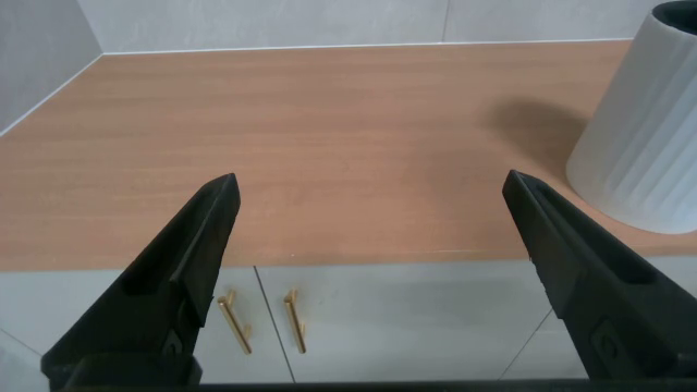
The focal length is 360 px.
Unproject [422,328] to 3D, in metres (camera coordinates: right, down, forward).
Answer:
(0.113, 0.198, 0.545)

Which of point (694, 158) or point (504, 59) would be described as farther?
point (504, 59)

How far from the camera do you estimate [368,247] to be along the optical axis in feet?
1.278

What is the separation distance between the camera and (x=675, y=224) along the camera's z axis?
1.291 feet

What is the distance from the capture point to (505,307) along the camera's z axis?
50.6 cm

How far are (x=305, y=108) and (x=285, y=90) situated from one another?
0.266ft

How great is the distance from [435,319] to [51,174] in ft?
1.924

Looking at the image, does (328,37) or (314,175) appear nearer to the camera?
(314,175)

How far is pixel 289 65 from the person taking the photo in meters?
0.764

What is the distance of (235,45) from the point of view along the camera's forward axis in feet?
2.698

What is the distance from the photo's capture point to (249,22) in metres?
0.787

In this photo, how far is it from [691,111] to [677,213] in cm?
12.2

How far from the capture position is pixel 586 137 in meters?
0.439

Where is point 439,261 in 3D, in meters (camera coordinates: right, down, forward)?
(0.100, 0.068, 0.390)

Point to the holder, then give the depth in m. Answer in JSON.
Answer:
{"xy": [637, 120], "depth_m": 0.360}

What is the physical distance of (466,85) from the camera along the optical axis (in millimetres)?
691

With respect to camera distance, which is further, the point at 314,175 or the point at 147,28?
the point at 147,28

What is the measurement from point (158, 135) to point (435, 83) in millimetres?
509
